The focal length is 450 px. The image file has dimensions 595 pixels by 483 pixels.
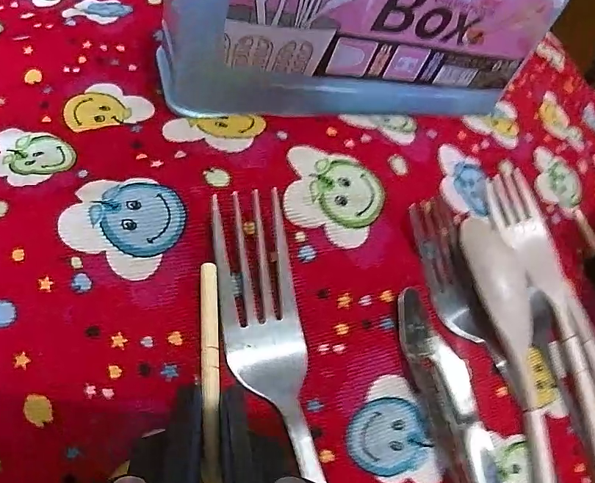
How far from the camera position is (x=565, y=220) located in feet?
0.710

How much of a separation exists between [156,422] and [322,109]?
0.146 meters

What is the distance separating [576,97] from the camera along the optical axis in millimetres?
323

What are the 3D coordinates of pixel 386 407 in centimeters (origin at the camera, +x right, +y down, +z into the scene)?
(3.0, 5.3, 13.9)

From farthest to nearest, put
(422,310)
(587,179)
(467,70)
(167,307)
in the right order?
(587,179) → (467,70) → (422,310) → (167,307)

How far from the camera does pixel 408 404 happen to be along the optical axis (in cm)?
14.0

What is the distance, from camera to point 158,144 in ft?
0.520

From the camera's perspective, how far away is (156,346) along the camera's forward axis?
126 mm

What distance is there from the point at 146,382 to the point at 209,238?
5.0 centimetres

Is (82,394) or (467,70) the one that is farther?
(467,70)

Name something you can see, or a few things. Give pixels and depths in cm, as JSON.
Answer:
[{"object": "pale spoon", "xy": [510, 307], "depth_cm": 16.1}, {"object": "wooden chopstick", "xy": [210, 335], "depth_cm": 12.8}, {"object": "steel fork", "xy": [266, 354], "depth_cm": 13.7}]

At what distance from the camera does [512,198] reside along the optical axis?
20.1cm

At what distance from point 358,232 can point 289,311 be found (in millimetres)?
41

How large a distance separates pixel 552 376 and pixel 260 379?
0.126m

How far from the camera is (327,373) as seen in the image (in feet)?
0.464

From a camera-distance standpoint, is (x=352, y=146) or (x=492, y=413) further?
(x=352, y=146)

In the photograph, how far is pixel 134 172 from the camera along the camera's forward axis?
14.8 cm

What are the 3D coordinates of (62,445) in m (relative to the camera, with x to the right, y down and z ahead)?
(-0.063, 0.056, 0.103)
